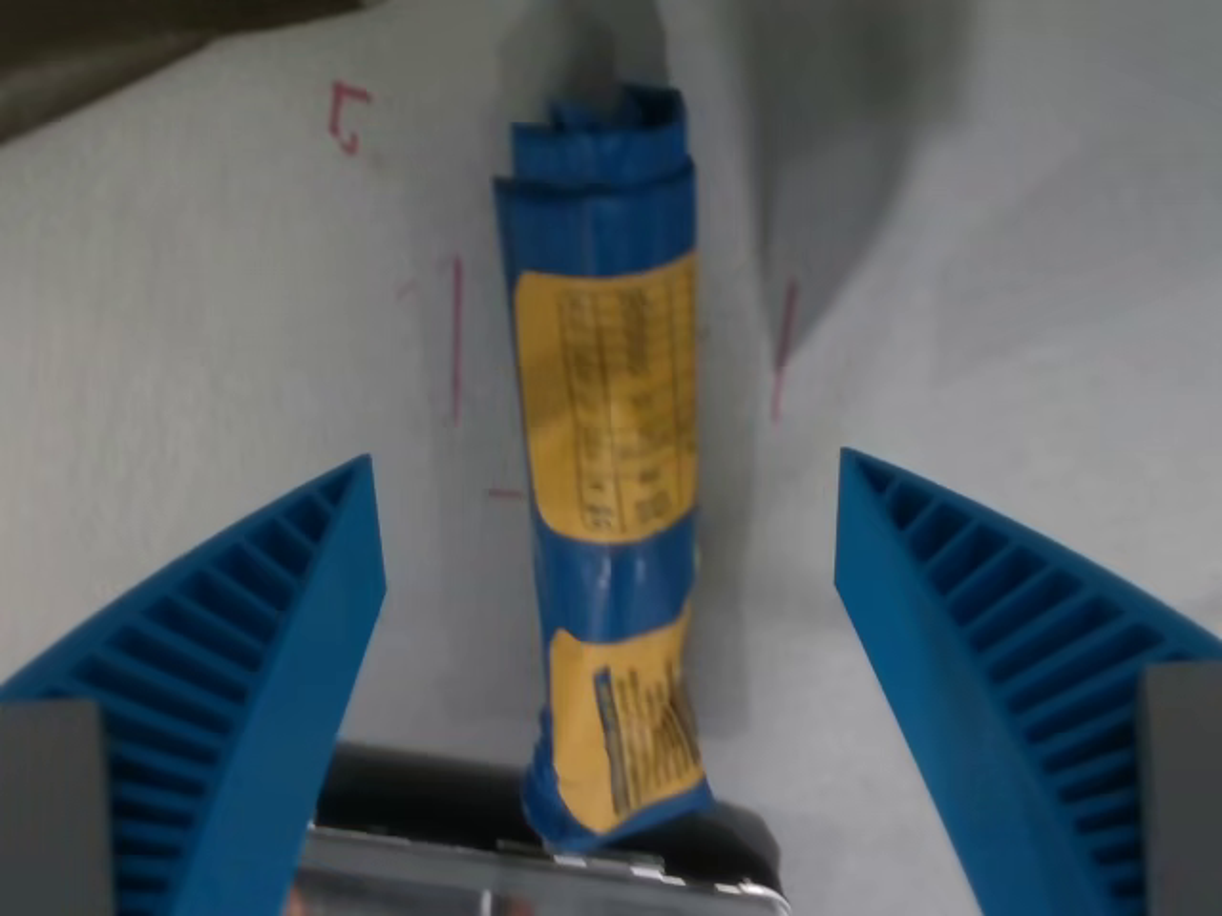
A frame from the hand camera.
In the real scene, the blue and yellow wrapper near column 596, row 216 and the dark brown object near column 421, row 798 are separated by 0.157m, point to point.
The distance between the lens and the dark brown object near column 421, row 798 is 0.277m.
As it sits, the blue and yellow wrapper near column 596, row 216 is 0.037m tall.
